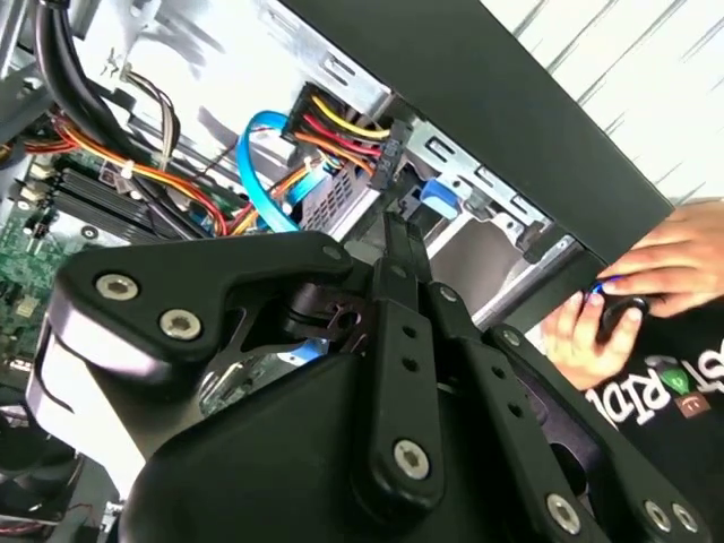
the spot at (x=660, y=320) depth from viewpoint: 0.472 m
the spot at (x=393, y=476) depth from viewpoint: 0.060 m
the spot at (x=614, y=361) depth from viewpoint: 0.441 m
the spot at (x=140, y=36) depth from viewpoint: 0.275 m
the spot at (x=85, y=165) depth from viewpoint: 0.304 m
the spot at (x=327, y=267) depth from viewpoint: 0.113 m
